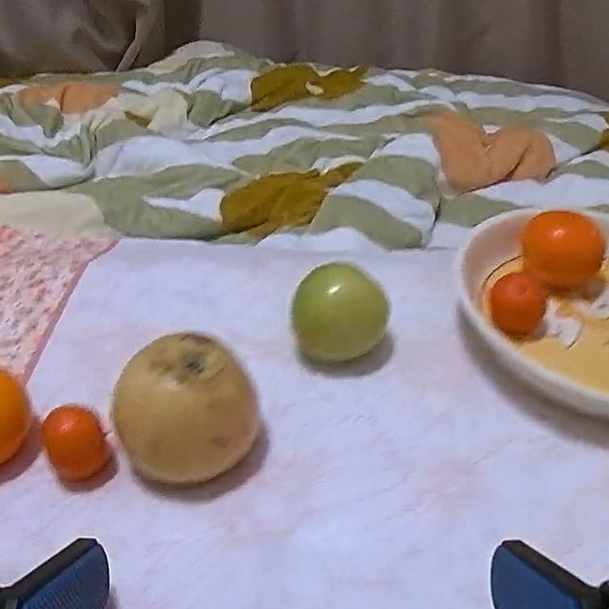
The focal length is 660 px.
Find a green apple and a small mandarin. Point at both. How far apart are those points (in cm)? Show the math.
Green apple: at (340, 313), depth ≈ 35.3 cm
Small mandarin: at (77, 443), depth ≈ 30.8 cm
Difference in the image plane ≈ 14.6 cm
Depth difference = 35.3 - 30.8 = 4.5 cm
Total distance = √(difference in the image plane² + depth difference²) = √(14.6² + 4.5²) = 15.3 cm
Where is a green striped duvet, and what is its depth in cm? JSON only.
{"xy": [199, 140], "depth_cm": 102.2}
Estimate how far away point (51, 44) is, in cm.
126.8
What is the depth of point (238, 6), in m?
1.30
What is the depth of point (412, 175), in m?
0.85
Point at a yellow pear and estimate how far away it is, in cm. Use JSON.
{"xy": [186, 407], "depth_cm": 28.9}
